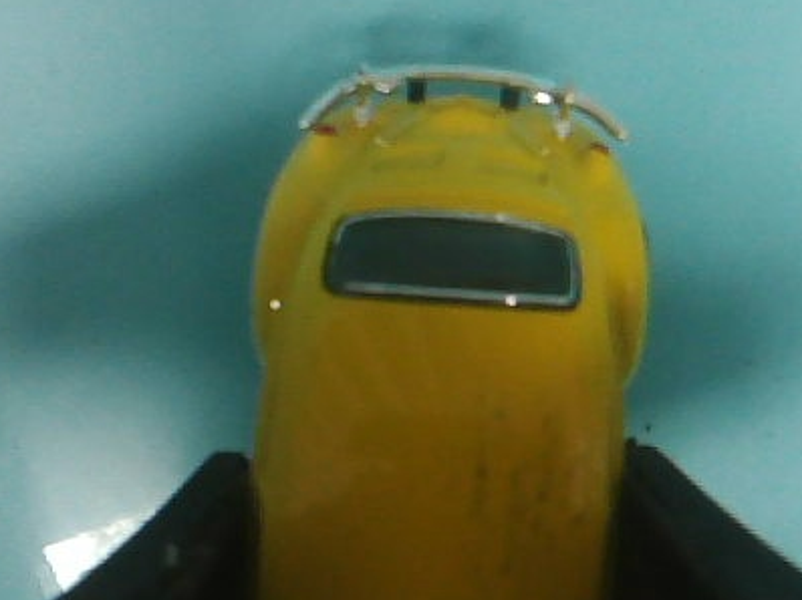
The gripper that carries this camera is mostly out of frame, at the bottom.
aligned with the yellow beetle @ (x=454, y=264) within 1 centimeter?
No

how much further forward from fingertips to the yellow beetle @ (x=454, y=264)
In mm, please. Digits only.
5

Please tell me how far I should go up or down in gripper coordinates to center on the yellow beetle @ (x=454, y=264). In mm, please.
36 up

